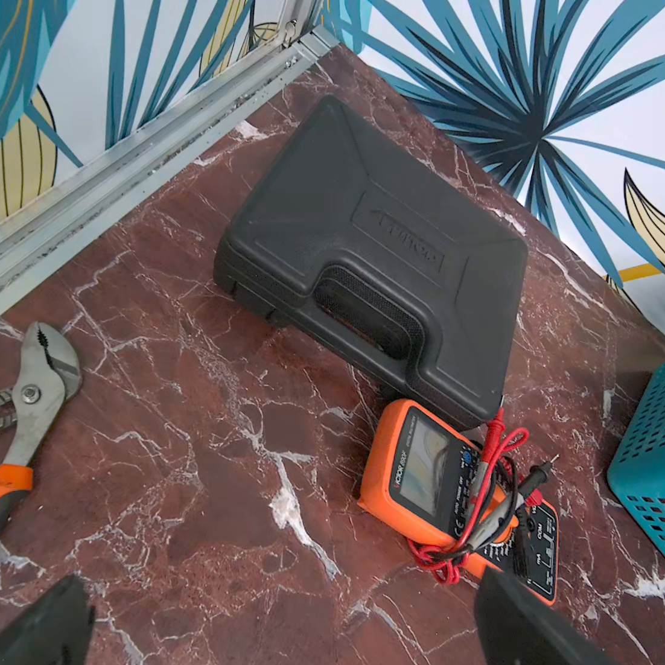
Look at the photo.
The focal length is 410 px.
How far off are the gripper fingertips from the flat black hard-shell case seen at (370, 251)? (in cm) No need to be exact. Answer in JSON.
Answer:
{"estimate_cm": 25}
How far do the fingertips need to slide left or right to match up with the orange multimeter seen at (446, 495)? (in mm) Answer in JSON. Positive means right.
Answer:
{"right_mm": 111}
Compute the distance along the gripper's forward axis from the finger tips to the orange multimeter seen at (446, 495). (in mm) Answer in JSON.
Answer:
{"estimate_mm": 148}
